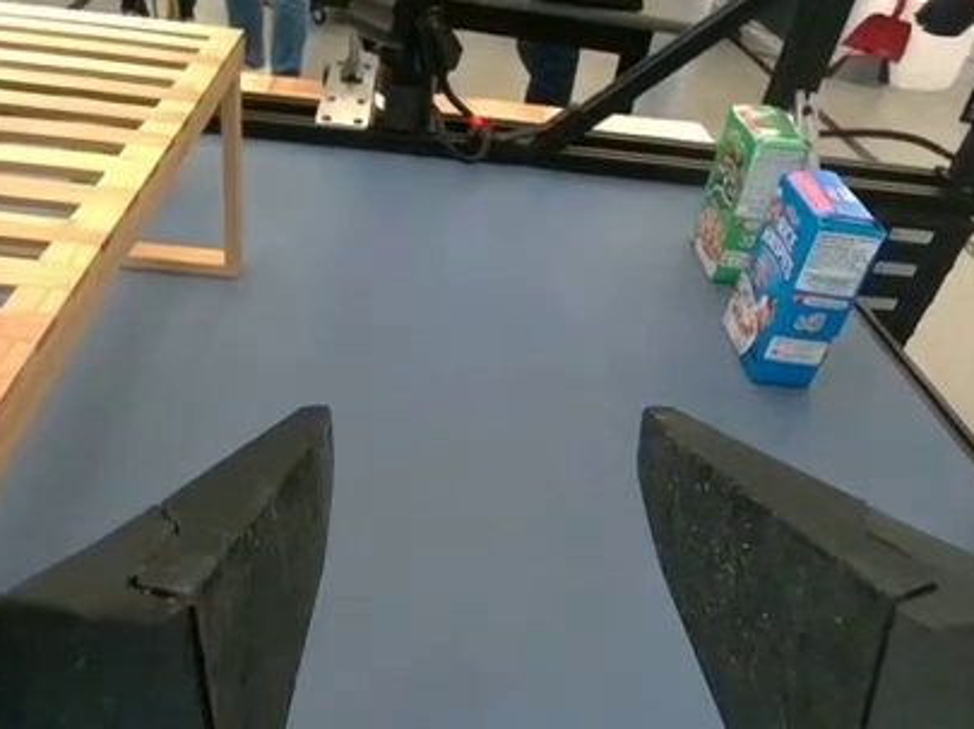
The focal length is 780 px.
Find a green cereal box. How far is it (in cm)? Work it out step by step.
Position in the image: (761, 150)
Edges: (719, 282), (777, 109)
Apparent size = √((777 − 719)² + (282 − 109)²) = 182 px
True size ≈ 13.8 cm
Depth = focal length × true size ÷ apparent size = 780 × 13.8 ÷ 182 = 59.1 cm
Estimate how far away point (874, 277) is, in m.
0.82
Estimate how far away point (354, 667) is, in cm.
33.0
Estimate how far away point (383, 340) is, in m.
0.51
